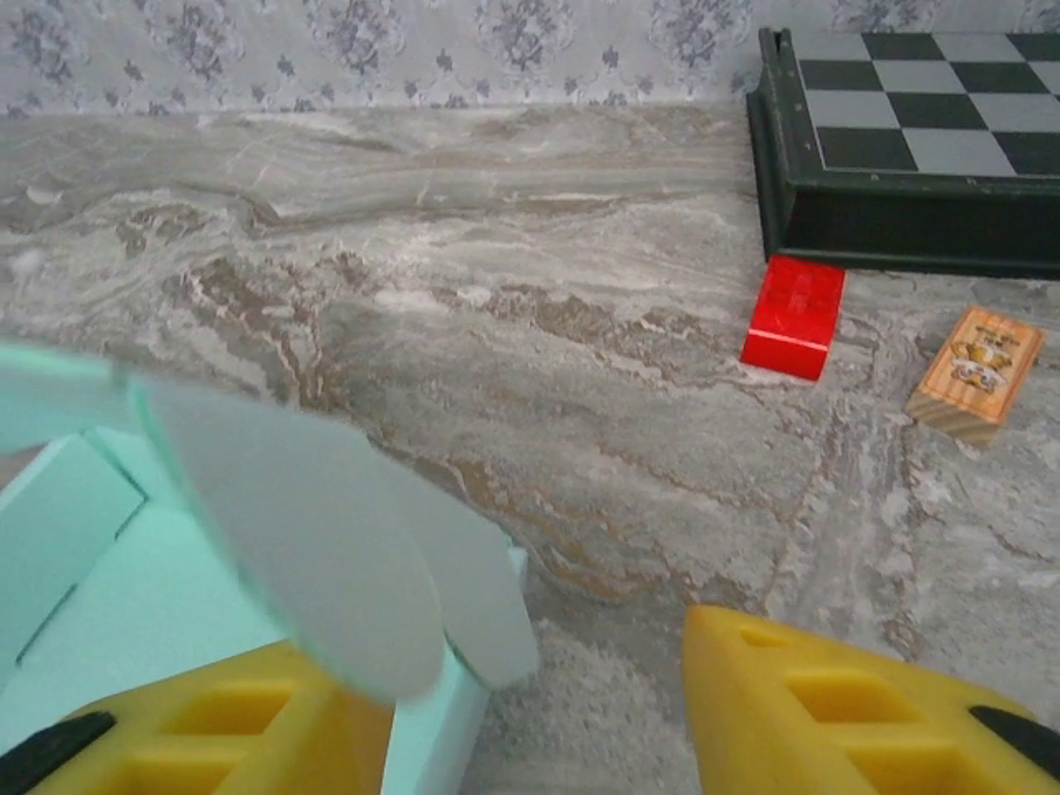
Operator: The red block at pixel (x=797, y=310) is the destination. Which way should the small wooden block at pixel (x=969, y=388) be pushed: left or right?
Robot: left
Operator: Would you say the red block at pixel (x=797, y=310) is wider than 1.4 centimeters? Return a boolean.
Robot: true
